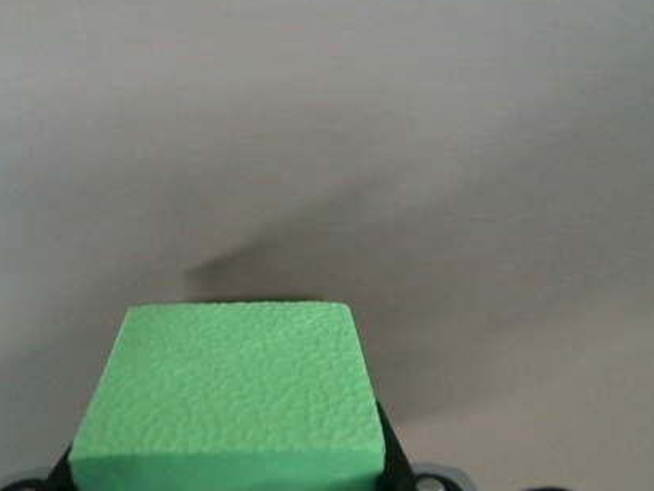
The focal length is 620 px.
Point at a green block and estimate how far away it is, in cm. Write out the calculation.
Position in the image: (226, 459)
Edges: (74, 441), (382, 441)
Span in the image = 382 - 74 = 308 px
True span ≈ 5.9 cm
Depth = focal length * true span / span in the image = 620 * 5.9 / 308 = 11.9 cm
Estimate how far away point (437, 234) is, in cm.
18.4
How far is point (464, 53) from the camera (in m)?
0.169
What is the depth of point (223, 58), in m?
0.169
